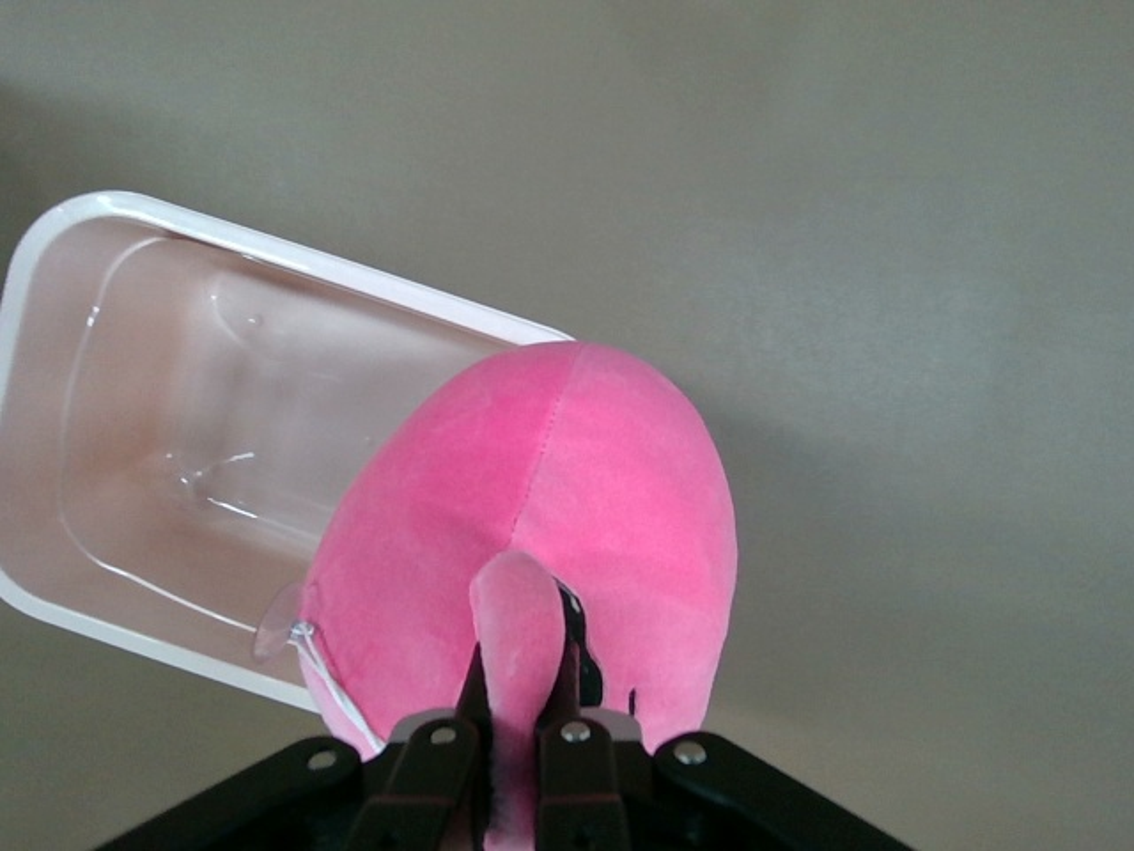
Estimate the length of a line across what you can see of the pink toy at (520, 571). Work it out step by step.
Actual size ≈ 12.9 cm
Endpoints: (376, 456), (703, 718)
Size in pixels = √((703 − 376)² + (718 − 456)²) = 419 px
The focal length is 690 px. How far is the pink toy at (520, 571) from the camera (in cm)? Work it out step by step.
Distance = focal length × actual size ÷ size in pixels = 690 × 12.9 ÷ 419 = 21.2 cm
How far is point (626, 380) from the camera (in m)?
0.225
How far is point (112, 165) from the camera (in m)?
0.482
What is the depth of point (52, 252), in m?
0.348
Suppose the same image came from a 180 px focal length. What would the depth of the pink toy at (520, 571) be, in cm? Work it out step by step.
Distance = focal length × actual size ÷ size in pixels = 180 × 12.9 ÷ 419 = 5.5 cm
